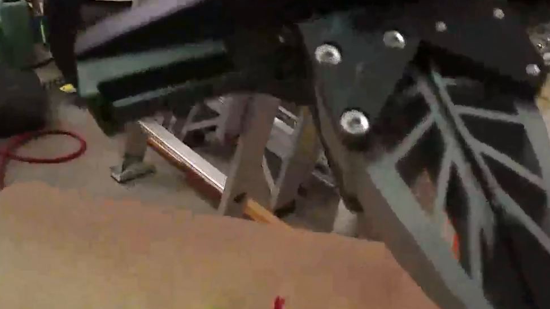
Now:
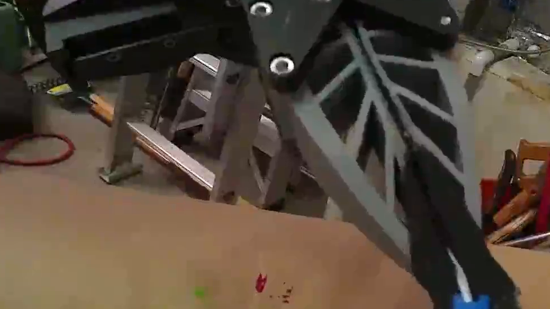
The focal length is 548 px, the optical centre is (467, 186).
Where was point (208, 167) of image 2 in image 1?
[220, 169]
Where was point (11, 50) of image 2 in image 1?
[24, 46]
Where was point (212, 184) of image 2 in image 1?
[223, 186]
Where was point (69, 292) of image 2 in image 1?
out of view
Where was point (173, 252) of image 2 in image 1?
[188, 270]
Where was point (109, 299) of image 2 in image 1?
out of view
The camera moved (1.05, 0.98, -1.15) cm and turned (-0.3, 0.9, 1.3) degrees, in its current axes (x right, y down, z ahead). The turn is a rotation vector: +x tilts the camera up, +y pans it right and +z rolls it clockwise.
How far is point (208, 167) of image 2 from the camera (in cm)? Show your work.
Same point in image 1: (220, 169)
Lens distortion: too large to triangulate
Depth ≈ 147.2 cm
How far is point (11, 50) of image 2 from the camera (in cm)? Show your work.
Same point in image 1: (24, 46)
Lens distortion: too large to triangulate
Depth ≈ 147.7 cm
